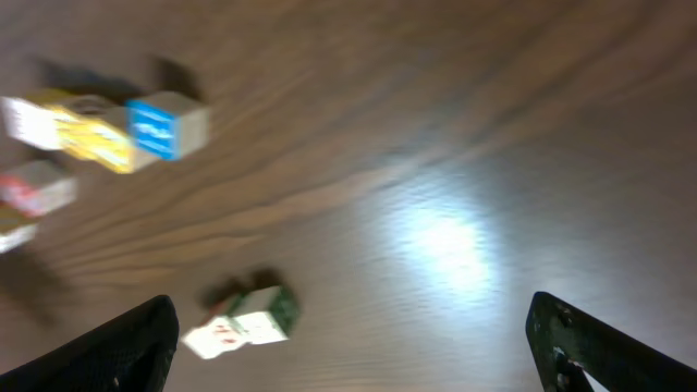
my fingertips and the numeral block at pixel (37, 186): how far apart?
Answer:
Estimated at 30.6 centimeters.
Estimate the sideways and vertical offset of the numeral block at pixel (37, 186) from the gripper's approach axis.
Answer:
Shift 24.5 centimeters left and 3.8 centimeters down.
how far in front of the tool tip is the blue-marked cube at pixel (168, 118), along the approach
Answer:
12.9 centimeters from the fingertips.
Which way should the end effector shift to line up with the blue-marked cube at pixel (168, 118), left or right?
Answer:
The blue-marked cube at pixel (168, 118)? left.
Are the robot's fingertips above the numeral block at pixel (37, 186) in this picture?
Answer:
No.
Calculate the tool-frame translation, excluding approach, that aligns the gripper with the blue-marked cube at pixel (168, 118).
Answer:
It's 10.2 centimeters left and 2.7 centimeters up.
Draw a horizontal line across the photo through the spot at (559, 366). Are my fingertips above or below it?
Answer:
The fingertips appear above the spot at (559, 366) in the photo.
